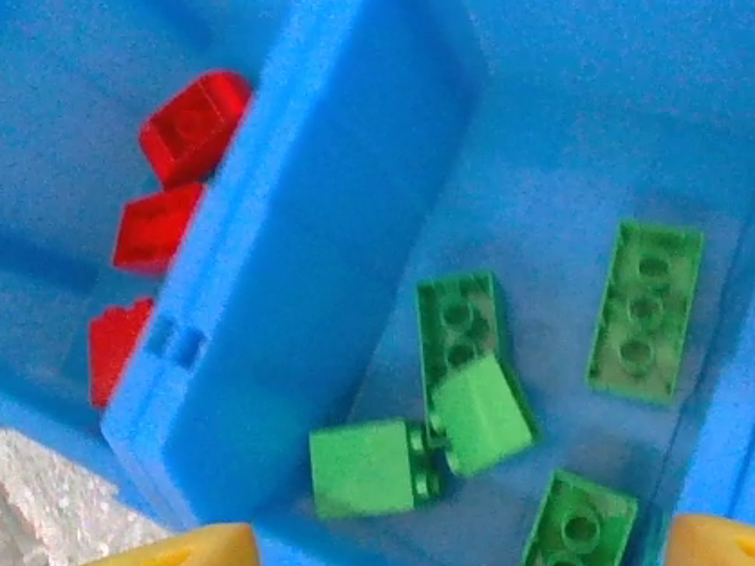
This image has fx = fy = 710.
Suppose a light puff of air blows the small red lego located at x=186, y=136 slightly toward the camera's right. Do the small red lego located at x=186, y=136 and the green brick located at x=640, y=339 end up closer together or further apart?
closer together

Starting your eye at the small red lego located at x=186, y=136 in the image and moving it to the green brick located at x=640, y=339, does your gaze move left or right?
right

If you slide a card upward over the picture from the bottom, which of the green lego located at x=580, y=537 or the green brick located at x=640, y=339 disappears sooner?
the green lego

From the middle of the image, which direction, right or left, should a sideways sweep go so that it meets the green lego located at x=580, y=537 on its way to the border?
right

